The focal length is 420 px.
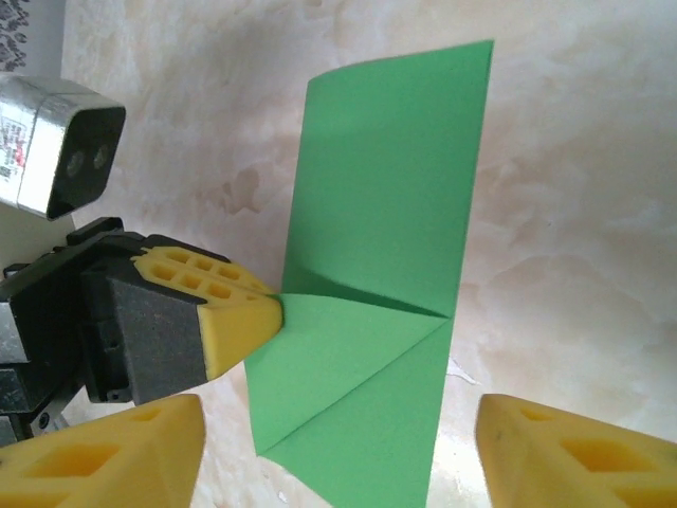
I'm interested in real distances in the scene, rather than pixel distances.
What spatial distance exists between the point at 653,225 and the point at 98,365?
0.659 ft

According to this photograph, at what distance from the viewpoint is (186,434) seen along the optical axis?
8.4 centimetres

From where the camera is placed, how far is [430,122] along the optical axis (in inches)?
6.27

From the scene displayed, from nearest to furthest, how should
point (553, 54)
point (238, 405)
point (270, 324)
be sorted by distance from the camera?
point (553, 54) → point (270, 324) → point (238, 405)

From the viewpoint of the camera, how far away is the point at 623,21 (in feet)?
0.381

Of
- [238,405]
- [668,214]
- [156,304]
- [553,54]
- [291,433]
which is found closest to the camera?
[668,214]

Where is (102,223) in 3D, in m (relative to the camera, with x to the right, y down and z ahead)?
(-0.118, -0.017, 0.207)

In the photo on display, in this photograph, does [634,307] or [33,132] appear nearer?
[634,307]

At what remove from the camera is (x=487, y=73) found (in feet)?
0.471

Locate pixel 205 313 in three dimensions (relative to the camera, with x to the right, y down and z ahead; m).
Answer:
(-0.050, 0.021, 0.158)

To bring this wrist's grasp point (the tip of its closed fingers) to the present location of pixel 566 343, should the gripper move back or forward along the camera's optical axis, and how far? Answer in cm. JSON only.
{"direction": "forward", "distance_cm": 3.0}

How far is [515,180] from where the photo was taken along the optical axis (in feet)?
0.445

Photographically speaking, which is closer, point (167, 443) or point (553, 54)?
point (167, 443)

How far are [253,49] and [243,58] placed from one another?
1.0 cm

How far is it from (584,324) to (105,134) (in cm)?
18.1

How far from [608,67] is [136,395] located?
201 mm

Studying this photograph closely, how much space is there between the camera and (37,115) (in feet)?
0.439

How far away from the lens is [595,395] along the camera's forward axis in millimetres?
117

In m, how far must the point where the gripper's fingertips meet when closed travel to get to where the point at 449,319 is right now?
0.070

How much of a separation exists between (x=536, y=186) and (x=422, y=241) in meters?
0.045

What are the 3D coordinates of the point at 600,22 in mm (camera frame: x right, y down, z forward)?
(76, -69, 120)

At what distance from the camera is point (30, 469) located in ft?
0.203

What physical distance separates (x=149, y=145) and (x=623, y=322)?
35.7cm

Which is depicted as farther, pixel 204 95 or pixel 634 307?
pixel 204 95

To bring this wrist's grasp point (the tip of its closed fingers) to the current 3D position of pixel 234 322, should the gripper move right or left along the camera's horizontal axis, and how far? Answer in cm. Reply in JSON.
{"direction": "left", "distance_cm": 4.2}

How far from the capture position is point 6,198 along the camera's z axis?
142 millimetres

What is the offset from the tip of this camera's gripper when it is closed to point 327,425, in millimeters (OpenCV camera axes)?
(-6, 41, 97)
